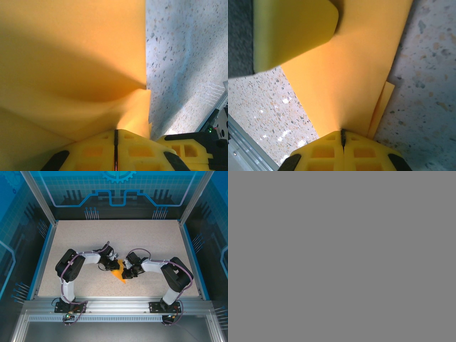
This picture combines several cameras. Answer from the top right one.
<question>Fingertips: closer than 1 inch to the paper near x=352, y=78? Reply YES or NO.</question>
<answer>NO</answer>
